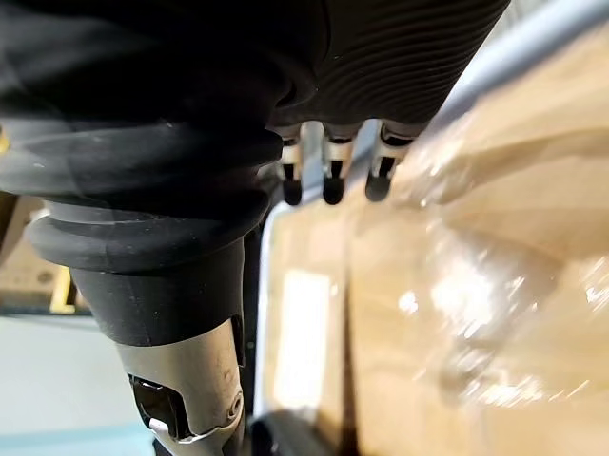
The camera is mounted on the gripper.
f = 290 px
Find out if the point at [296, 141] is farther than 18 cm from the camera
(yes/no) No
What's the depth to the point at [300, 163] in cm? About 14.3 cm.
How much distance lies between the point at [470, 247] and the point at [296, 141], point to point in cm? Looks like 10.3 cm.
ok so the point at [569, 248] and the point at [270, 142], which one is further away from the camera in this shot That's the point at [569, 248].
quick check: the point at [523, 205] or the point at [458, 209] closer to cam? Going with the point at [523, 205].
